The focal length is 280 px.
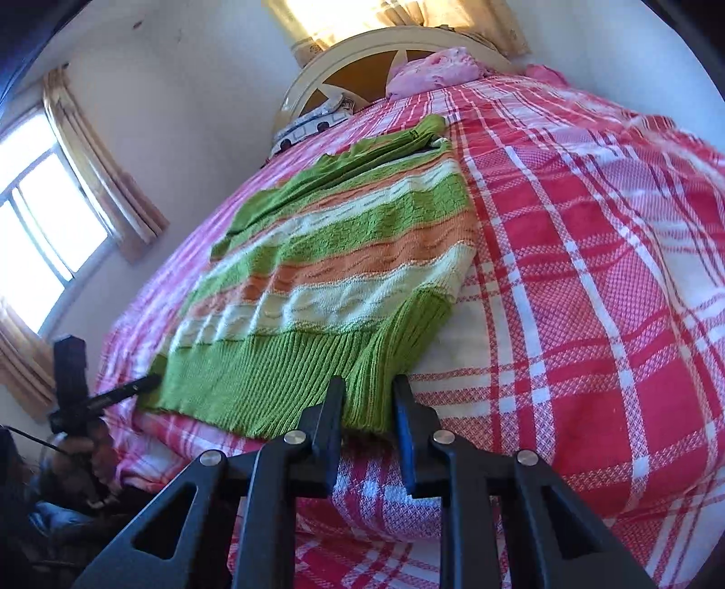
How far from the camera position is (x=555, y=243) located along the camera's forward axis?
122 mm

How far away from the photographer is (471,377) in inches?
4.19

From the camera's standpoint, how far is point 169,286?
1.713 ft

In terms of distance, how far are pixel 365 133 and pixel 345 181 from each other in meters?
0.455

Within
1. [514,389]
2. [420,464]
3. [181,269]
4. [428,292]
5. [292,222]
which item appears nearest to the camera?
[420,464]

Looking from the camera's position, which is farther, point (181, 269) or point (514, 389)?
point (181, 269)

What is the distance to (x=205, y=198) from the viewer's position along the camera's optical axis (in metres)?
1.688

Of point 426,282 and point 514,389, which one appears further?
point 426,282

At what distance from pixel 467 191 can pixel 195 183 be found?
211.8 centimetres

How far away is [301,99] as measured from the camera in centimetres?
145.2

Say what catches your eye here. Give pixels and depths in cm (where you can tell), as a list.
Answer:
- bed (589, 271): 10.3 cm
- curtained window (41, 226)

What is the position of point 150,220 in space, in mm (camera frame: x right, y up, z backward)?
(-1310, 552, -1256)

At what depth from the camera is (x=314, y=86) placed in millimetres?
1366

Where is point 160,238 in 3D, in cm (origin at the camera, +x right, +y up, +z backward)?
(-132.0, 47.2, -139.1)

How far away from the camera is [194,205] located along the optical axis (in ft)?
5.266

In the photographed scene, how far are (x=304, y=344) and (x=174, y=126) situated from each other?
235.1 centimetres

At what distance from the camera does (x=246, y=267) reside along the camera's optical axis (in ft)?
0.894

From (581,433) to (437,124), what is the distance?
419 millimetres
